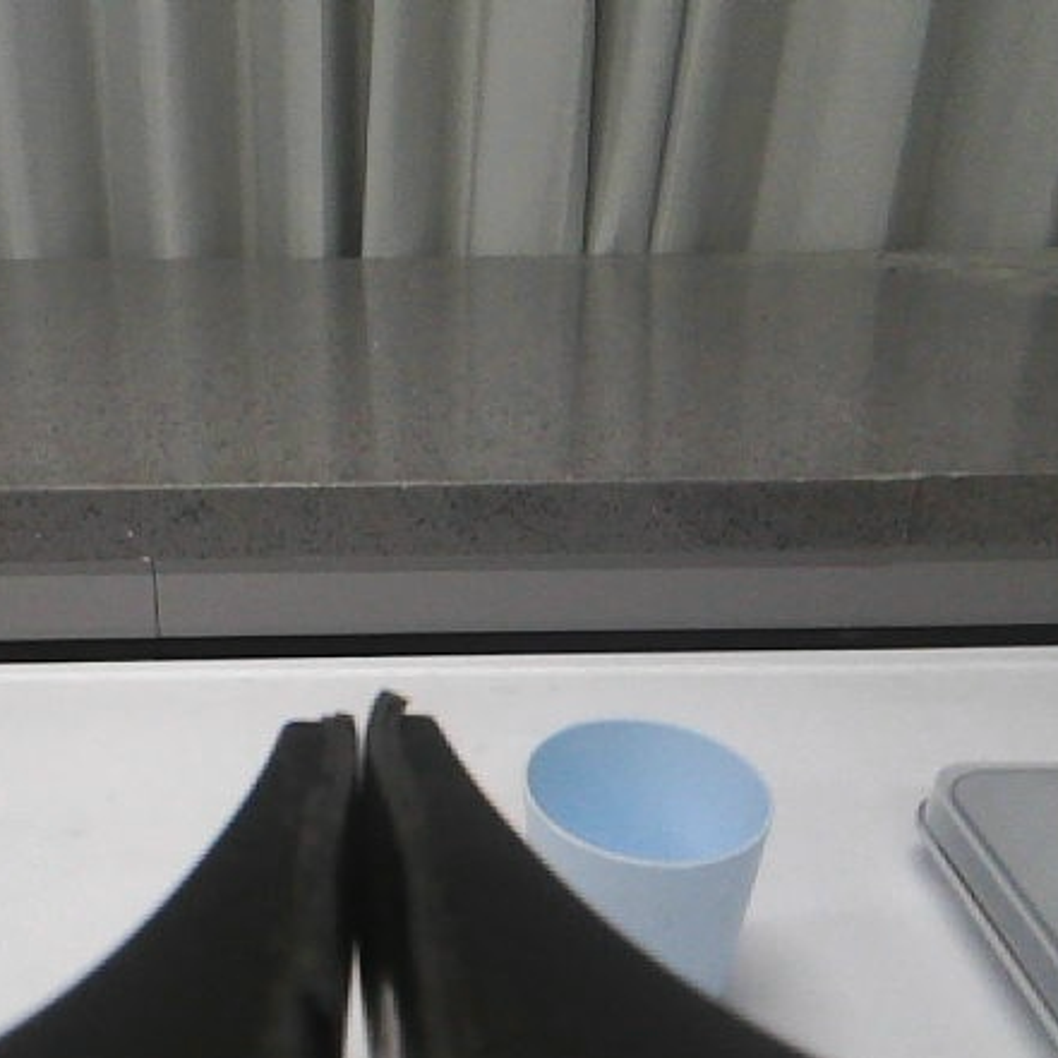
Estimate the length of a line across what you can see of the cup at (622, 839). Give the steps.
True size ≈ 6.7 cm
Edge pixels: (527, 813), (753, 876)
Apparent size = sqrt((753 - 527)^2 + (876 - 813)^2) = 235 px
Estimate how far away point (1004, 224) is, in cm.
117.3
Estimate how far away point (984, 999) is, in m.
0.391
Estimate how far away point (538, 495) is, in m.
0.569
